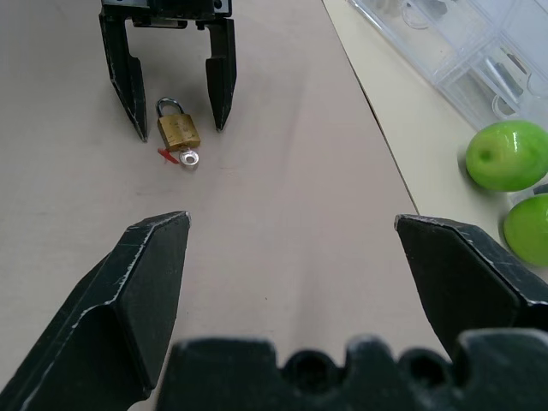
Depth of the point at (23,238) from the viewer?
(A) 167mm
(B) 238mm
A
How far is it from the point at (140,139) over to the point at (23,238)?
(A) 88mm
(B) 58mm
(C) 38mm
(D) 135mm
A
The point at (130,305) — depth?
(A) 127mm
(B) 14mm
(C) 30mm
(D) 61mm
D
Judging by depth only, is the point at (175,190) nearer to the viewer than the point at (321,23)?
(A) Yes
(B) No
A
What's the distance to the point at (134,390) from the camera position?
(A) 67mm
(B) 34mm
A
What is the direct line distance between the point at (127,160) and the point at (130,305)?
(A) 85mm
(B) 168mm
B
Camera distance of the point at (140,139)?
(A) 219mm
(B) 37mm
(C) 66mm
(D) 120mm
A
